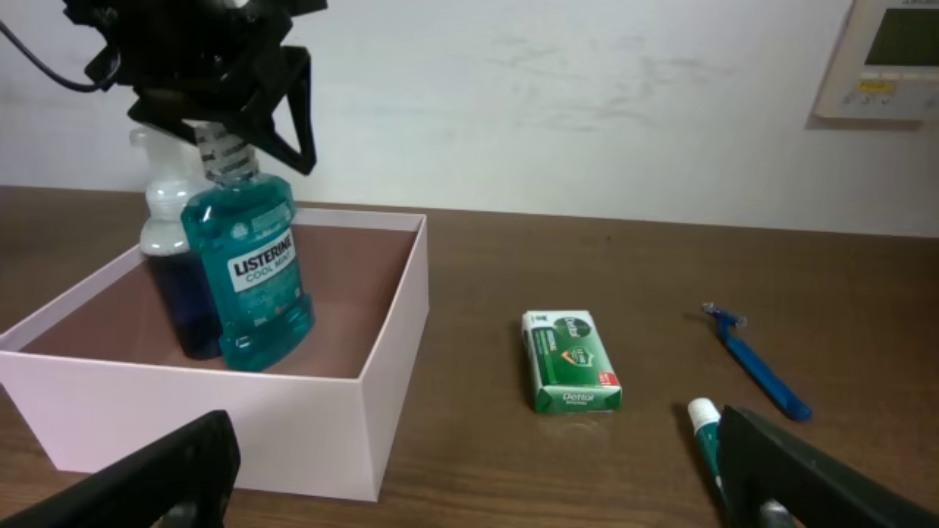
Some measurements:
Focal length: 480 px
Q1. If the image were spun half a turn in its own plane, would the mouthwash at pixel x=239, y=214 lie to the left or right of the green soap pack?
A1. right

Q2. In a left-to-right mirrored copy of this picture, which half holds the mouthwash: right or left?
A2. right

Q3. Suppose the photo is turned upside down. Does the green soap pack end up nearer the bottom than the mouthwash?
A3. no

